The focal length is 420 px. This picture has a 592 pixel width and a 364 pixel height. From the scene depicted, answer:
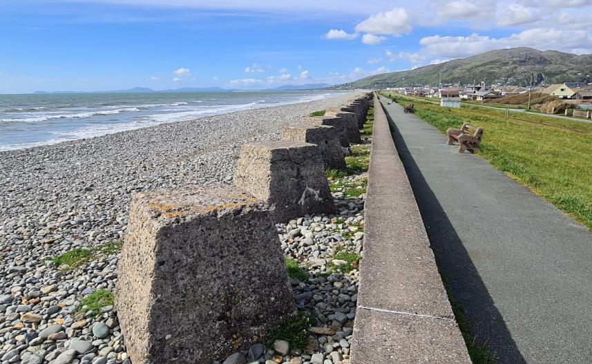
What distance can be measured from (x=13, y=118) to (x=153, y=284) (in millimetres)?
49662

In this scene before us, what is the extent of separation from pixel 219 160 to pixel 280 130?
38.0 feet

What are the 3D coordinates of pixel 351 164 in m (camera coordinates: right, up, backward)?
(1.46, 0.47, -11.16)

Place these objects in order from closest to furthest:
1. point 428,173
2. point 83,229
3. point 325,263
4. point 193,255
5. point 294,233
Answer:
point 193,255
point 325,263
point 294,233
point 83,229
point 428,173

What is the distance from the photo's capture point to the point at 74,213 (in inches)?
319

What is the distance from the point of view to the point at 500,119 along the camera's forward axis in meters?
36.9

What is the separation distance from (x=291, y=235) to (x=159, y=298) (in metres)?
2.89

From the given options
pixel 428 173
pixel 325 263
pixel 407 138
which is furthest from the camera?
pixel 407 138

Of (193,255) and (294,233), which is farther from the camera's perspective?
(294,233)

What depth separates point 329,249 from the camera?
5353 millimetres

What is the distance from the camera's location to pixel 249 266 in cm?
342

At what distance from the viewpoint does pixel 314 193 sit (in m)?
6.56

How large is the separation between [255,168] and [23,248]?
376cm

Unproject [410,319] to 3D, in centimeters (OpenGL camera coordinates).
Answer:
(83, -99, -307)

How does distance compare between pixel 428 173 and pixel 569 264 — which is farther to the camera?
pixel 428 173

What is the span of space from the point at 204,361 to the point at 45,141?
24657mm

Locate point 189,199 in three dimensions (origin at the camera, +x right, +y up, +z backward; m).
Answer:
(-0.89, -0.15, -3.50)

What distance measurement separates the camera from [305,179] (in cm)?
647

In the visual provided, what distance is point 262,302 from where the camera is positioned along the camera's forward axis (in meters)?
3.49

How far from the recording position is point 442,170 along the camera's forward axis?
35.4ft

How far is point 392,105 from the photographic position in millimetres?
52273

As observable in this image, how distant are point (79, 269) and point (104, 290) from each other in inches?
41.8

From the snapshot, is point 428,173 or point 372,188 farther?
point 428,173
